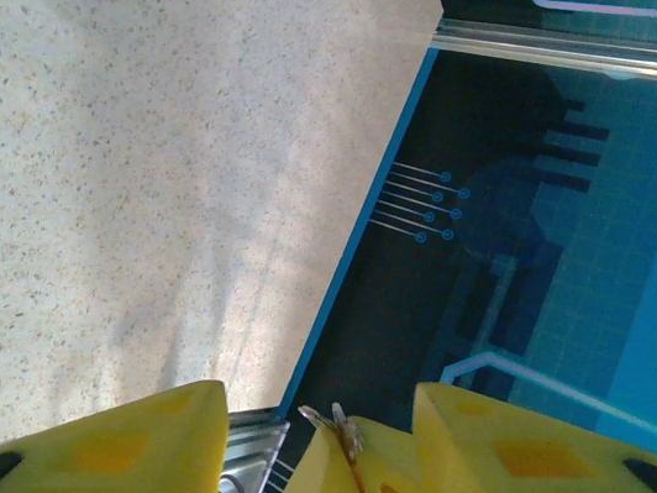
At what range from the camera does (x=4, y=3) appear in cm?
25.5

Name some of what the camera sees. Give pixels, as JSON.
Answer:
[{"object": "key", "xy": [336, 424]}]

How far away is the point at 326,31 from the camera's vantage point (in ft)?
1.745

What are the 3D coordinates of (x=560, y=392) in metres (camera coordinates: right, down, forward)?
(0.321, 0.202, 0.680)

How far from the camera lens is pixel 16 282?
317 mm

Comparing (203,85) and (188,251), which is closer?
(203,85)

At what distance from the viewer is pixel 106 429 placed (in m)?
0.070

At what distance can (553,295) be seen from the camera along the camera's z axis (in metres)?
0.713

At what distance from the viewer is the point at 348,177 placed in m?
0.701

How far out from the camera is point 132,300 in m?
0.415

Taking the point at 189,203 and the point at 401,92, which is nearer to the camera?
the point at 189,203

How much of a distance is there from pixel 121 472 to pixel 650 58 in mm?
884

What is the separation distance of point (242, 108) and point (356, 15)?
224mm

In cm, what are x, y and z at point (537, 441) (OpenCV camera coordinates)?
(3.0, 2.8, 7.1)

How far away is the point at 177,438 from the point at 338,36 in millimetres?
561

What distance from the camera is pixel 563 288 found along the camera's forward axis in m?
0.710

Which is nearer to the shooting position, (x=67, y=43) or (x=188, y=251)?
(x=67, y=43)

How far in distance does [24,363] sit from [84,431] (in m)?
0.336
